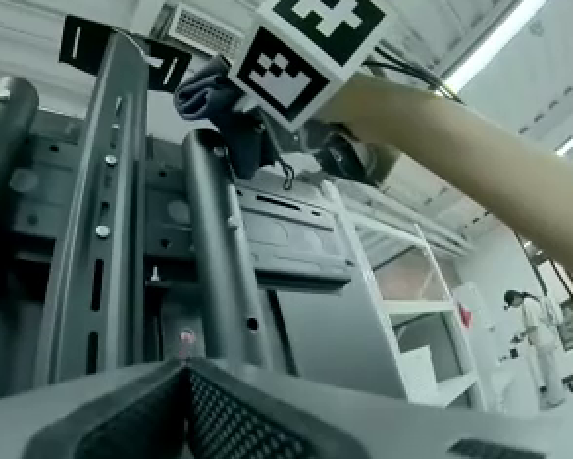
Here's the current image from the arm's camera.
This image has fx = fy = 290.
What distance separates the surface at x=397, y=336 from the camera?
It's about 192.1 cm away.
depth of the surface at x=159, y=197
Looks like 28.0 cm.
How far back from the lens is the surface at x=57, y=252?
Looks like 17.7 cm.
From where the camera sits, does the surface at x=146, y=24 lie nearer than the surface at x=258, y=356? (yes/no)
no
Is the surface at x=234, y=265 nearer the camera than the surface at x=428, y=328, or is it the reverse?
The surface at x=234, y=265 is the nearer one.
